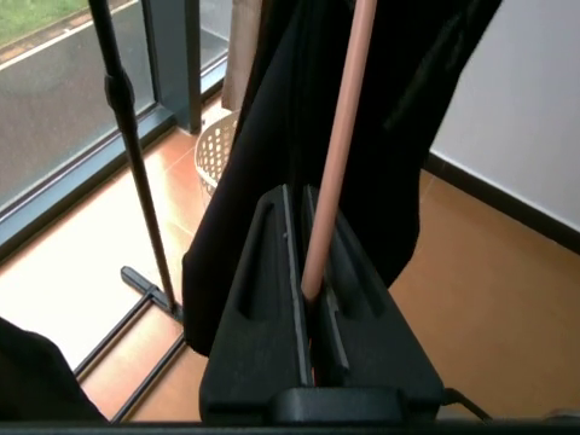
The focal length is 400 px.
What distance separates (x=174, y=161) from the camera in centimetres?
145.1

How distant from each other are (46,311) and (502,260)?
1.488 metres

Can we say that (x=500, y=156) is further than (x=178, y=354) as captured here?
Yes

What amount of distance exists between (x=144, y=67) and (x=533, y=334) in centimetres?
157.8

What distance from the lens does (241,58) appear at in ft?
4.455

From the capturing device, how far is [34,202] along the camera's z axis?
1198 mm

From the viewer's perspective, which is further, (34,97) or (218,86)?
(218,86)

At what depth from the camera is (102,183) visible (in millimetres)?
1340

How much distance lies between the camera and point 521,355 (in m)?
1.234

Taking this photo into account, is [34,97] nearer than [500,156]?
Yes

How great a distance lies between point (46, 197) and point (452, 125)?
1.411 metres

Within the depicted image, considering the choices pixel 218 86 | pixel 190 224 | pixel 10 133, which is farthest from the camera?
pixel 218 86

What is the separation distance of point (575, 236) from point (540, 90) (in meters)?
0.569

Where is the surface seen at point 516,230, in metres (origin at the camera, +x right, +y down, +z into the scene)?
(0.853, 0.048, 1.523)

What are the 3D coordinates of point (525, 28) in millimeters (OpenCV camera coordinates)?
(662, -534, 1137)

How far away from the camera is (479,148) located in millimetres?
1448

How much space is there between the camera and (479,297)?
1323 millimetres

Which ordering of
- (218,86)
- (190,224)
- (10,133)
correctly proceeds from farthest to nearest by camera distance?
(218,86), (190,224), (10,133)

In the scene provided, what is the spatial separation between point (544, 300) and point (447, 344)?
0.426m

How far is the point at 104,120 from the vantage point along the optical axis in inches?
52.43

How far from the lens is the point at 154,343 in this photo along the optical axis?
1.078 metres

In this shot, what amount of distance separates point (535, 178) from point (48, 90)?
1590 mm

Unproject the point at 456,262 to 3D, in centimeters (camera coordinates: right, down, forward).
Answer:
(57.1, 15.6, 138.4)
